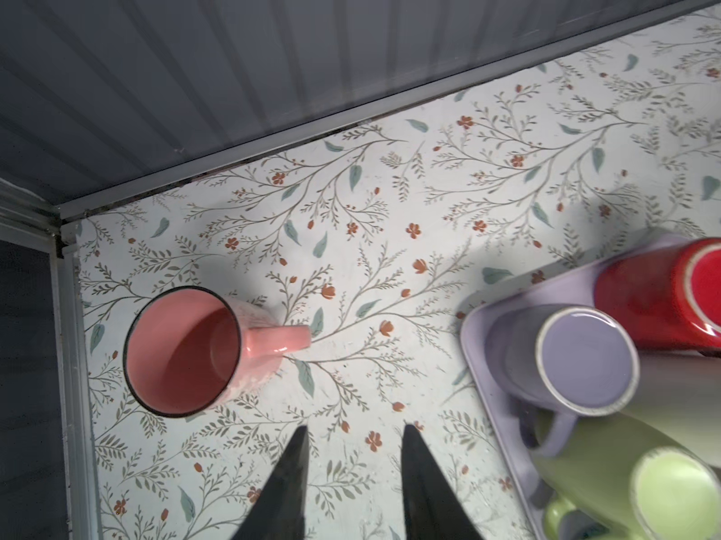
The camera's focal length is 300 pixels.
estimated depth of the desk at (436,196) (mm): 356
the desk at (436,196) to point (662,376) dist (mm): 250
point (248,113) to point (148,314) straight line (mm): 257
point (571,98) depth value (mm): 375
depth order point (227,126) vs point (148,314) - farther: point (227,126)
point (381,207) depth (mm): 356
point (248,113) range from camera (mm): 369
